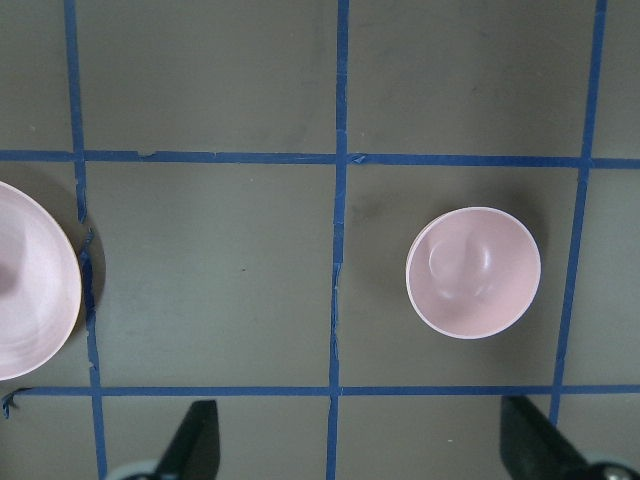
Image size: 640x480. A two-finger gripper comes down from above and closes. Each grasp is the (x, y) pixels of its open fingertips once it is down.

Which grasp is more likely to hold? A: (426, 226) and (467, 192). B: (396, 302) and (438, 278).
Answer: B

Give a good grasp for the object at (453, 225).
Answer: [[468, 257], [545, 284]]

